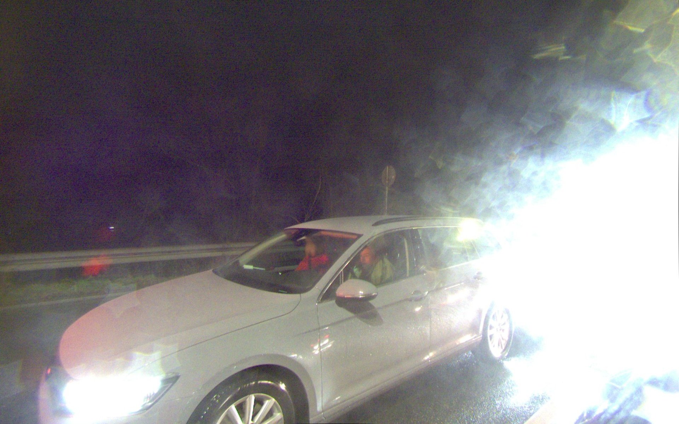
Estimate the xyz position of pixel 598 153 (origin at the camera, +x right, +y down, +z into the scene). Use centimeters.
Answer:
(2671, -527, 3561)

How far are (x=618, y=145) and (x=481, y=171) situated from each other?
1623cm

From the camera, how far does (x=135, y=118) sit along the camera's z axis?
14519 mm

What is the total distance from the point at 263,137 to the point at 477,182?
1620 centimetres

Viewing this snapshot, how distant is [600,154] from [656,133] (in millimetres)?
29674

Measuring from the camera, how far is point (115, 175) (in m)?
12.1

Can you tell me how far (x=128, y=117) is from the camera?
13618 millimetres

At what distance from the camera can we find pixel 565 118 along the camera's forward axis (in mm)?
44413

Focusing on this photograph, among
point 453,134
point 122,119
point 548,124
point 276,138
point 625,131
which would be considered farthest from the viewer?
point 548,124

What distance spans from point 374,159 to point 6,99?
1838 centimetres

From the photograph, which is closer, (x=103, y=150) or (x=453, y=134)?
(x=103, y=150)

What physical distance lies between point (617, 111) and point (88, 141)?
52820 mm

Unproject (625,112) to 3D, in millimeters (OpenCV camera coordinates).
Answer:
(33510, -10640, 40467)

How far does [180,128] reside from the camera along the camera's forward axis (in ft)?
46.4

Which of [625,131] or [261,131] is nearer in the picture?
[261,131]

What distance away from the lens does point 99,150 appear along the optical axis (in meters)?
13.7

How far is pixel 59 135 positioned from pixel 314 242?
24.8m

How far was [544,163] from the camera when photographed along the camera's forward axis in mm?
30559

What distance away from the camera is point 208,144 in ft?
53.8

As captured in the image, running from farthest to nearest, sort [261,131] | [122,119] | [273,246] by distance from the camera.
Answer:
[261,131], [122,119], [273,246]

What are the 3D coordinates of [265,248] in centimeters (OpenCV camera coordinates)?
(-70, 40, 353)

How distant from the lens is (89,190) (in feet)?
172

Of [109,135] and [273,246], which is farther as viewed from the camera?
[109,135]
